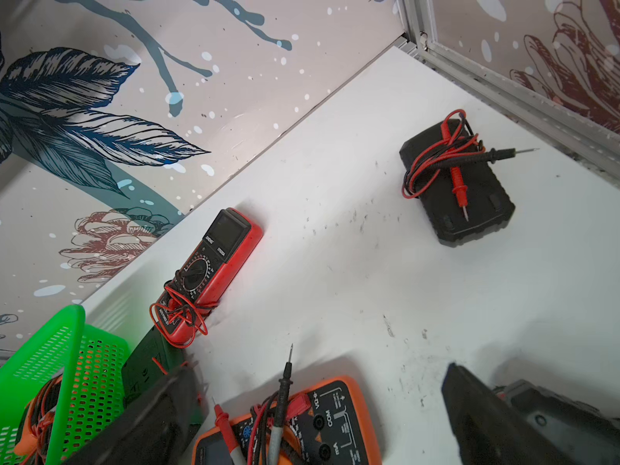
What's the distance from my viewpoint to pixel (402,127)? 35.2 cm
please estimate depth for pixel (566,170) 23.2 cm
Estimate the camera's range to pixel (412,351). 23.6 cm
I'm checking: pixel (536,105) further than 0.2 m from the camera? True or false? True
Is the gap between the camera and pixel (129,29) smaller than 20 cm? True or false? False
